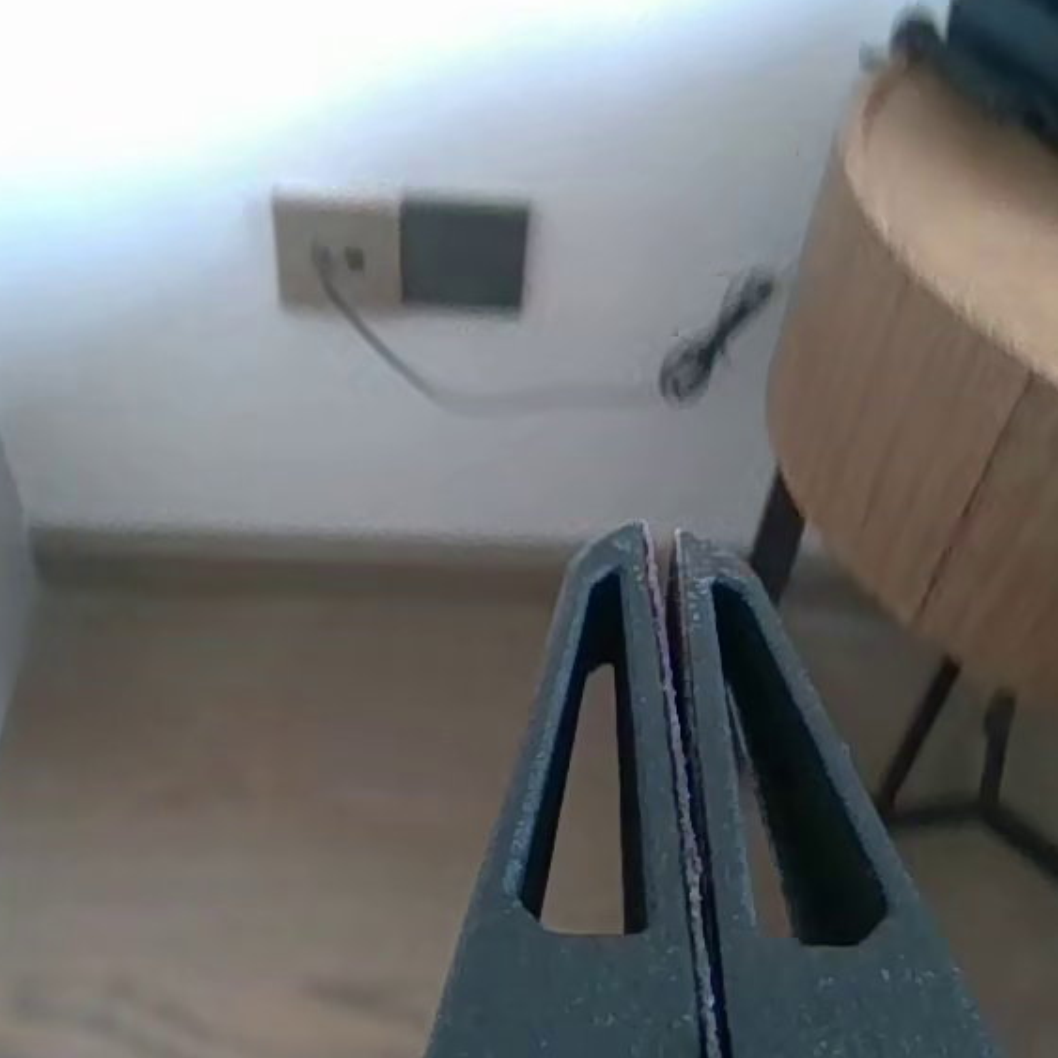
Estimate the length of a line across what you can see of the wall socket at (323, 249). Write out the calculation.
True size ≈ 8.8 cm
Edge pixels: (277, 248), (401, 253)
Apparent size = sqrt((401 - 277)^2 + (253 - 248)^2) = 124 px
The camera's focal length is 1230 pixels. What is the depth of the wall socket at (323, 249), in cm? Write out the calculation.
Distance from the camera = focal length * true size / apparent size = 1230 * 8.8 / 124 = 87.3 cm
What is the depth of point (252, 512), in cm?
108.7
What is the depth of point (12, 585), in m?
1.037
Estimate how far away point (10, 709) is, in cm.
102.8
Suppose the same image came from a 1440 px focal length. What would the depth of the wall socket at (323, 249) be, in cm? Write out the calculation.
Distance from the camera = focal length * true size / apparent size = 1440 * 8.8 / 124 = 102.2 cm
